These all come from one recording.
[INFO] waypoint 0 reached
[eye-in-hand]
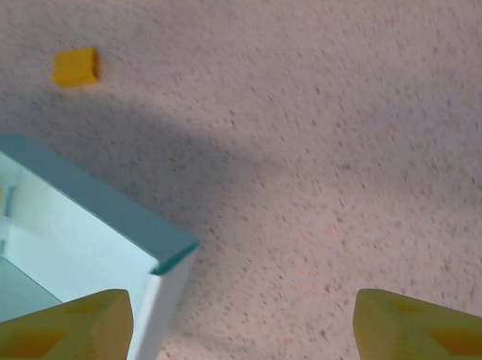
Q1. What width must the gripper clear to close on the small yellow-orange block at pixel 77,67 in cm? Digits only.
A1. 4.4

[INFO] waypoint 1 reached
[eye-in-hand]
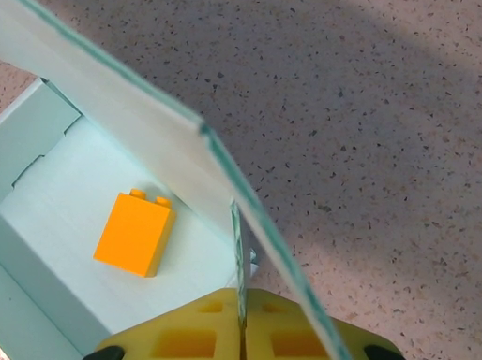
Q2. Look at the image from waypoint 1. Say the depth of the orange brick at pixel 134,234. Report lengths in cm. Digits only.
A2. 19.8

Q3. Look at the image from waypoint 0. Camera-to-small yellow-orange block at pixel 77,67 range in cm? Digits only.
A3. 34.4

